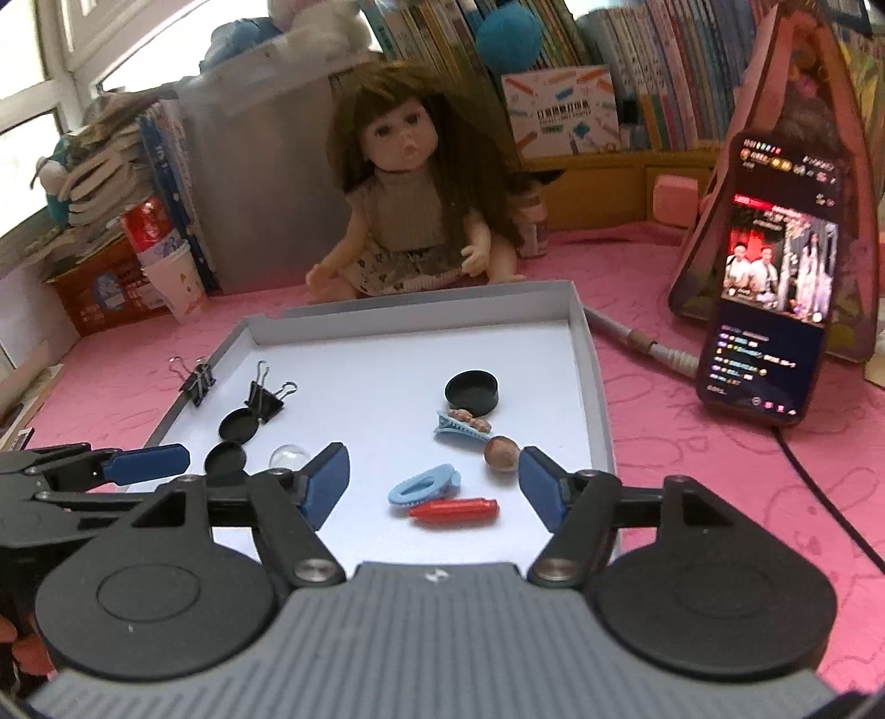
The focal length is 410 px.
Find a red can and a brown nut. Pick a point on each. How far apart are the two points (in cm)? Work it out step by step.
Red can: pixel (147, 224), depth ≈ 39.9 cm
Brown nut: pixel (502, 454), depth ≈ 20.7 cm
Difference across the image ≈ 44.4 cm
Depth difference = 39.9 − 20.7 = 19.2 cm
Distance = √(difference across the image² + depth difference²) = √(44.4² + 19.2²) = 48.4 cm
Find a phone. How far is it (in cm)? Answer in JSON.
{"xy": [775, 288], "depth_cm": 17.2}
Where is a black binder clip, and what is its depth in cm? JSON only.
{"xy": [266, 396], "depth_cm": 28.7}
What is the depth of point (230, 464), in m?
0.249
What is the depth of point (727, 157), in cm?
21.5
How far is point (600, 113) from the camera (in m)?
0.351
